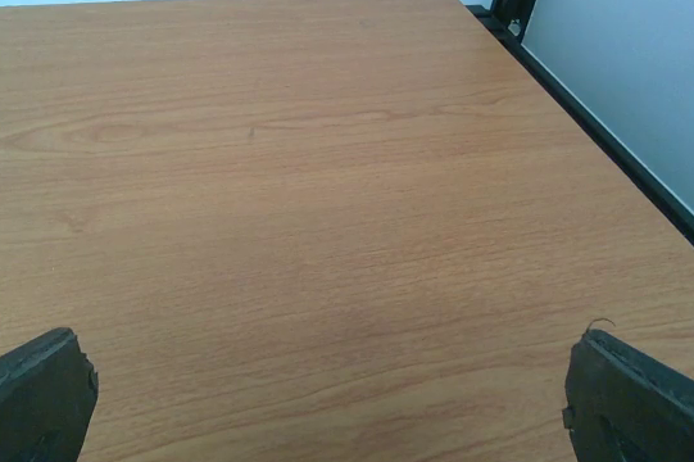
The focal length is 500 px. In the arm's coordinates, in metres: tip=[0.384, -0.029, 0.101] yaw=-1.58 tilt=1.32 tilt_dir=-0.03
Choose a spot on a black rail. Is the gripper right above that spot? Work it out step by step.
Black rail: at (604, 135)
Where the gripper would land: below the image
Gap right in the image ≈ 0.229 m
Gap up in the image ≈ 0.282 m
Image right, in the arm's axes = (cos(yaw), sin(yaw)) = (cos(-1.58), sin(-1.58)) = (-0.009, -1.000)
Image up, in the arm's axes = (-sin(yaw), cos(yaw)) = (1.000, -0.009)
Move = gap right * image right + gap up * image up = 0.229 * (-0.009, -1.000) + 0.282 * (1.000, -0.009) = (0.280, -0.232) m
New position = tip + move = (0.384, -0.029) + (0.280, -0.232) = (0.664, -0.261) m
Length of the move = sqrt(0.280^2 + (-0.232)^2) = 0.364 m
Lined up (within 0.02 m)? 0.364 >= 0.02, so no
